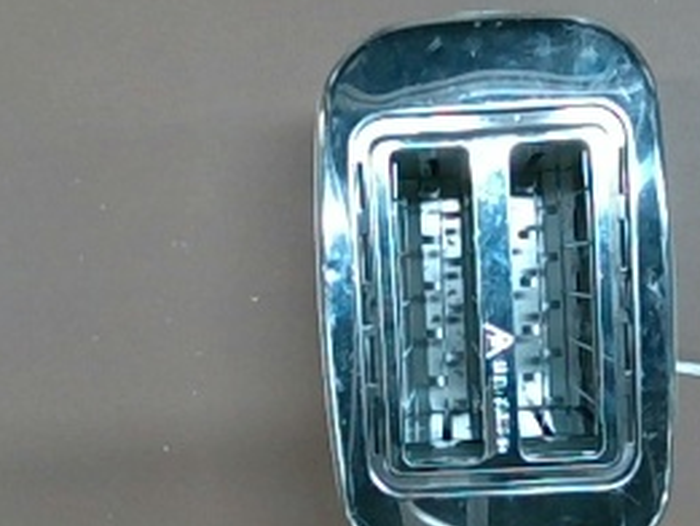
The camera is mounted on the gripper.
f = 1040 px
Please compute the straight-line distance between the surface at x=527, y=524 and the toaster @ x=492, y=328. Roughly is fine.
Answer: Approximately 0.09 m.
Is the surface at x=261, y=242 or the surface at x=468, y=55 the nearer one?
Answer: The nearer one is the surface at x=468, y=55.
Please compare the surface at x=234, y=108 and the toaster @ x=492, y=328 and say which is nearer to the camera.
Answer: The toaster @ x=492, y=328 is closer.
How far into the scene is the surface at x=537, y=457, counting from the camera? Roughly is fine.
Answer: Somewhere near 0.46 m.
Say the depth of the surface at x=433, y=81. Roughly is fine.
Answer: The camera is 0.45 m from the surface at x=433, y=81.
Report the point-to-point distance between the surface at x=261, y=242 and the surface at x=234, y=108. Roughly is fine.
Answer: Around 0.08 m, point to point.
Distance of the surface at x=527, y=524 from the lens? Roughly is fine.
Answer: Its depth is about 0.45 m.
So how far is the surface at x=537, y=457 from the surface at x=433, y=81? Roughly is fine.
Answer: Estimated: 0.17 m.
